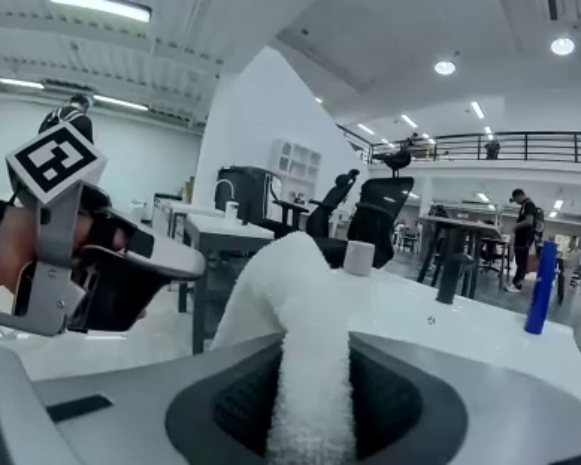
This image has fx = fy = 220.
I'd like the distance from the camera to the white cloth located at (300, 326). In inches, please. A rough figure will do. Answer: Estimated at 4 in.
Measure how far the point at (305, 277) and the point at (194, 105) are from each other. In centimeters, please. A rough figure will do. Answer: Straight line: 573 cm.
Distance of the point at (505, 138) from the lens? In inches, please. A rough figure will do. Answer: That's 154 in.
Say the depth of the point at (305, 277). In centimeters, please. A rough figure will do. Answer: Roughly 11 cm from the viewpoint.
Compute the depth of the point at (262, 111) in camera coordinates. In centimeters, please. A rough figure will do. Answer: That's 344 cm.
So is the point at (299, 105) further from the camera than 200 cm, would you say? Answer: Yes.
